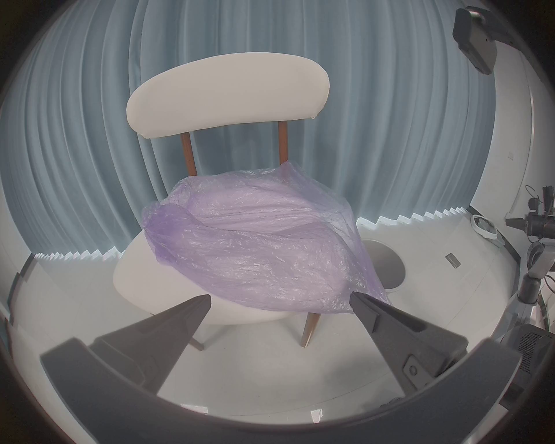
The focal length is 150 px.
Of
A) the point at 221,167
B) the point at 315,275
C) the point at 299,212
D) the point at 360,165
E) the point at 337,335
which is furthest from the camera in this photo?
the point at 360,165

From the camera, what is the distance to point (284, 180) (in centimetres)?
36.9

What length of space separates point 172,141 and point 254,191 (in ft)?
1.797

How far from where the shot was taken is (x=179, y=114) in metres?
0.298

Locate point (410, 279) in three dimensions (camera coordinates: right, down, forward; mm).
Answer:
(709, 307, 603)

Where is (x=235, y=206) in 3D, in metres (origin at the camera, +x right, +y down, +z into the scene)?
(-0.086, -0.032, 0.298)

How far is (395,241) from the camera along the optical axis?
32.96 inches

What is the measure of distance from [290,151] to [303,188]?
0.335m

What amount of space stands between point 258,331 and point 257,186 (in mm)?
512

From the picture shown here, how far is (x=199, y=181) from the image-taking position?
0.331 m

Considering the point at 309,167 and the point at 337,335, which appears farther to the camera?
the point at 309,167

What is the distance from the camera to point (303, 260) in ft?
0.684

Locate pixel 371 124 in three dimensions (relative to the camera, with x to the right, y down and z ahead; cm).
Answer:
(45.6, -47.4, 57.0)

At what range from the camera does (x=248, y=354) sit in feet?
1.350

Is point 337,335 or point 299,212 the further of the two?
point 337,335

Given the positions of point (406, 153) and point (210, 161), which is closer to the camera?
point (210, 161)

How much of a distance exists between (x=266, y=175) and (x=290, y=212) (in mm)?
157

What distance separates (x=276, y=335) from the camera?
18.51 inches

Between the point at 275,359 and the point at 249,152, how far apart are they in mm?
791

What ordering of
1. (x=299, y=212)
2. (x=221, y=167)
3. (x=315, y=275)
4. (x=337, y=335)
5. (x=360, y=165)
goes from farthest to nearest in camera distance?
(x=360, y=165), (x=221, y=167), (x=337, y=335), (x=299, y=212), (x=315, y=275)

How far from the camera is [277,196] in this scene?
1.031ft

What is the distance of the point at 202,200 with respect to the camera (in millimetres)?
302

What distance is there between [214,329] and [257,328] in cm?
17.2
